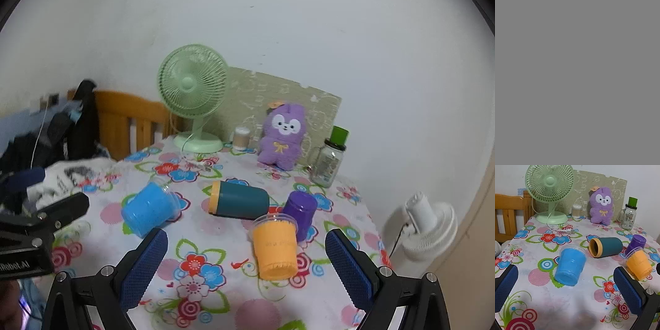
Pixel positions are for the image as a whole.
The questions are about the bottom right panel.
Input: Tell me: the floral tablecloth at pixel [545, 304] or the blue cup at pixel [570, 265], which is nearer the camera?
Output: The floral tablecloth.
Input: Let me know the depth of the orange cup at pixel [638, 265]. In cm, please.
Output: 25.3 centimeters.
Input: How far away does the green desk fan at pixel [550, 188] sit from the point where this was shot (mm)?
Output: 449 millimeters.
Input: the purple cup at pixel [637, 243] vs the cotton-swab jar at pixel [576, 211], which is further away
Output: The cotton-swab jar.
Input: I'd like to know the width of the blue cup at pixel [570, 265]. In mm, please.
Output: 60 millimeters.
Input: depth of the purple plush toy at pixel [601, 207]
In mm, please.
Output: 588 millimeters.
